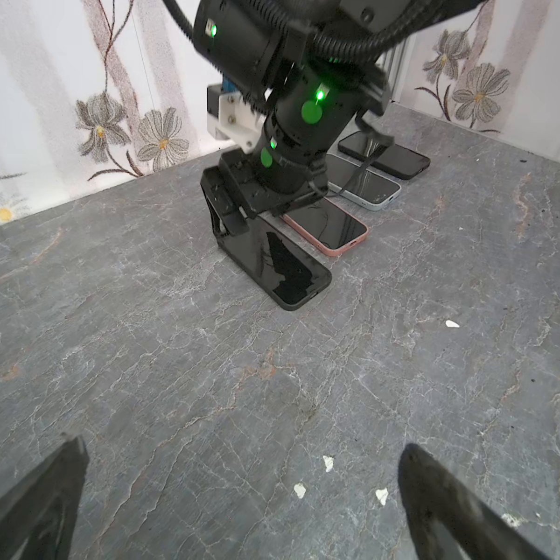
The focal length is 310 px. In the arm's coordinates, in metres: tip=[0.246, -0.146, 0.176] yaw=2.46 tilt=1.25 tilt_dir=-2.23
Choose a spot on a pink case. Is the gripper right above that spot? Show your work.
Pink case: at (301, 230)
Where the gripper would land: (249, 543)
Error right in the picture ≈ 0.078 m
Error up in the picture ≈ 0.310 m
Picture right, in the arm's axes = (cos(yaw), sin(yaw)) = (cos(2.46), sin(2.46)) = (-0.777, 0.630)
Picture up, in the arm's axes = (-sin(yaw), cos(yaw)) = (-0.630, -0.777)
Move = error right · picture right + error up · picture up = 0.078 · (-0.777, 0.630) + 0.310 · (-0.630, -0.777) = (-0.256, -0.192) m
Goal = tip + move = (0.246, -0.146) + (-0.256, -0.192) = (-0.010, -0.338) m
Length of the move = √((-0.256)² + (-0.192)²) = 0.320 m
Lined up (within 0.02 m)? 0.320 ≥ 0.02, so no
